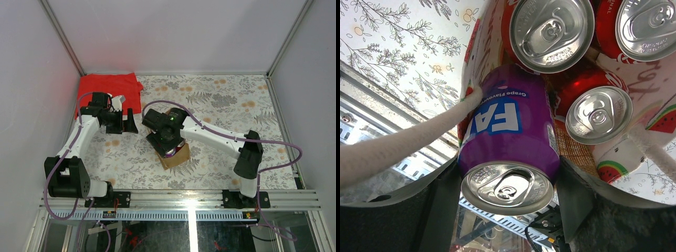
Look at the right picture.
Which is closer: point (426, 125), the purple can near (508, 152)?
point (426, 125)
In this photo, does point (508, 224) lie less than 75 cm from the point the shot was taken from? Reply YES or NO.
YES.
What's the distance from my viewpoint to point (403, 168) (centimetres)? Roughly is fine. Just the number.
36
